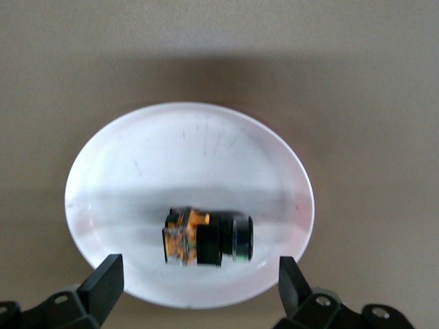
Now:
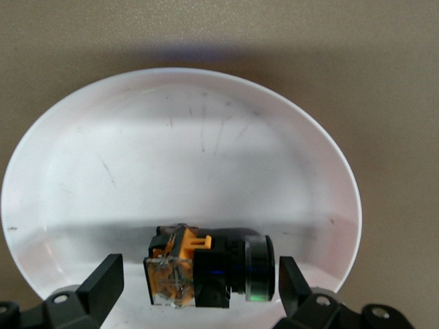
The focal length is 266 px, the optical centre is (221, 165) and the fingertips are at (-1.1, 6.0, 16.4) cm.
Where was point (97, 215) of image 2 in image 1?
[127, 197]
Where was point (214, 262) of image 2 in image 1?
[211, 234]
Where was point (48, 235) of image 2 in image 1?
[91, 212]
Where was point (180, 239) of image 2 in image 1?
[187, 217]
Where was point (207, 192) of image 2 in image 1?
[207, 183]
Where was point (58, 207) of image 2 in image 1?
[100, 192]
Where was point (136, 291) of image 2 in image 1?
[152, 256]
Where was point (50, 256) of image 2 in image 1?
[91, 226]
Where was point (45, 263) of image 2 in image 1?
[88, 232]
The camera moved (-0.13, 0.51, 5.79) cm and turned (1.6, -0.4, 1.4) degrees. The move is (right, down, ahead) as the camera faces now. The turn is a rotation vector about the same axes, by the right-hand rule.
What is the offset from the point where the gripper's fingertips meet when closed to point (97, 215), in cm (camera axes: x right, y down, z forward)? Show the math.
In image 1: (127, 197)
Lens distortion: small
With the camera's turn undone = (127, 197) rotated by (-1.6, 0.4, -1.4) degrees = (130, 207)
Parallax in x = 130 - 97 = 33 px
Pixels from centre = 130 - 221 = -91 px
Depth = (focal length × move right - pixels from centre × move ahead) / parallax = (266 × (-0.13) - (-91) × 5.79) / 33 = (-34.58 - (-526.89)) / 33 = 492.31 / 33 = 14.9 cm
Right of the camera = (x - centre x) × depth / focal length = (97 - 221) × 14.9 / 266 = -6.9 cm
Down from the camera = (y - centre y) × depth / focal length = (215 - 165) × 14.9 / 266 = 2.8 cm
Offset = (right, down, depth) - fingertips = (-6.9, 2.8, 14.9) - (-1.1, 6.0, 16.4) = (-5.8, -3.2, -1.5) cm
Between the fingers? no
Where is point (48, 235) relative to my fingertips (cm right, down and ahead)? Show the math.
In image 1: (91, 212)
Lens distortion: small
With the camera's turn undone = (91, 212) rotated by (-1.6, 0.4, -1.4) degrees = (94, 223)
Parallax in x = 94 - 48 = 46 px
Pixels from centre = 94 - 221 = -127 px
Depth = (focal length × move right - pixels from centre × move ahead) / parallax = (266 × (-0.13) - (-127) × 5.79) / 46 = (-34.58 - (-735.33)) / 46 = 700.75 / 46 = 15.2 cm
Right of the camera = (x - centre x) × depth / focal length = (48 - 221) × 15.2 / 266 = -9.9 cm
Down from the camera = (y - centre y) × depth / focal length = (235 - 165) × 15.2 / 266 = 4.0 cm
Offset = (right, down, depth) - fingertips = (-9.9, 4.0, 15.2) - (-1.1, 6.0, 16.4) = (-8.8, -2.0, -1.2) cm
Between the fingers? no
